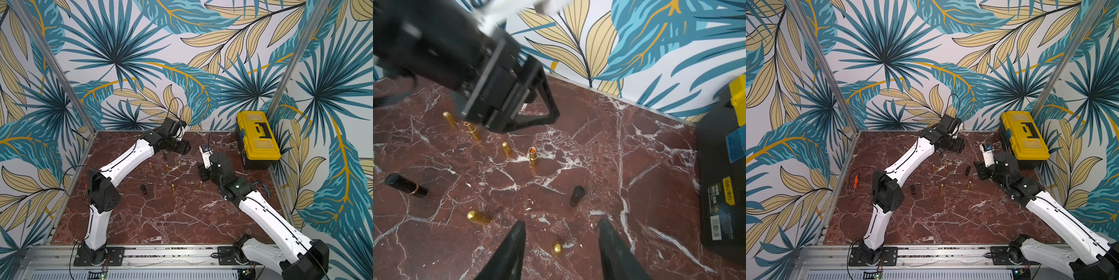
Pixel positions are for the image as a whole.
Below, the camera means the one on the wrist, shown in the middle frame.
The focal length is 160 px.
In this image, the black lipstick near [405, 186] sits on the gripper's left.
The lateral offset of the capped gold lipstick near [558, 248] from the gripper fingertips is 7 millimetres to the left.
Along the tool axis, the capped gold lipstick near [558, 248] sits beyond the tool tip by 82 millimetres.
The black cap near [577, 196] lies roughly 191 millimetres from the fingertips.
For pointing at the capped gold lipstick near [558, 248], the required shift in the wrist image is down.
